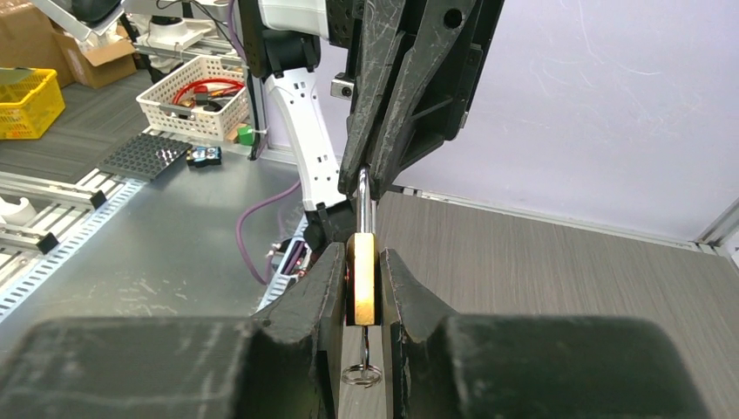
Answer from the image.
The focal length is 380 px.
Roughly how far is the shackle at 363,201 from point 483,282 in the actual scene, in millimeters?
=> roughly 560 mm
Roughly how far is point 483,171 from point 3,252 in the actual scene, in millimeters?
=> roughly 895 mm
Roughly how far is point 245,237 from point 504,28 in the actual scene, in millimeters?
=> roughly 579 mm
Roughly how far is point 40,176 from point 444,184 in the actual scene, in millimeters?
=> roughly 2224 mm
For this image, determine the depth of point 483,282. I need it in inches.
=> roughly 25.7 in
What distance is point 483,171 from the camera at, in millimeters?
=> roughly 832 mm
